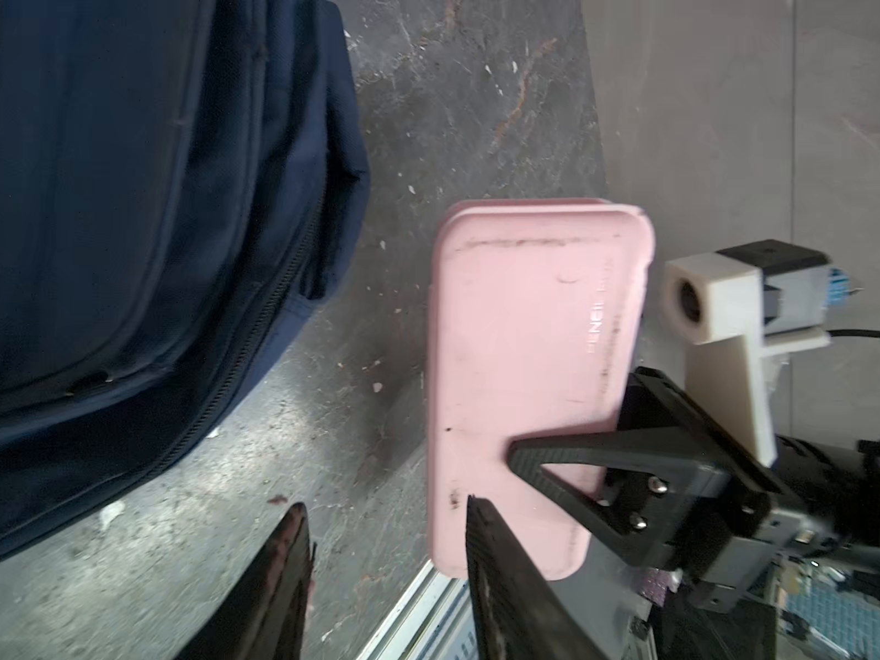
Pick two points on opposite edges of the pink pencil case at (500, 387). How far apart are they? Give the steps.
Physical span ≈ 8.5 cm
Opposite edges: (428, 384), (623, 393)
Span in the image = √((623 − 428)² + (393 − 384)²) = 195 px
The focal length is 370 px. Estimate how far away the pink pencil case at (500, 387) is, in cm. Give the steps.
Distance from the camera = focal length × physical span ÷ span in the image = 370 × 8.5 ÷ 195 = 16.1 cm
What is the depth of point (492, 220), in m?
0.145
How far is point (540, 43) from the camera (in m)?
0.401
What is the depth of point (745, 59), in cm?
42.3
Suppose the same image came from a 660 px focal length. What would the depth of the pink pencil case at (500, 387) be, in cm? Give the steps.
Distance from the camera = focal length × physical span ÷ span in the image = 660 × 8.5 ÷ 195 = 28.8 cm
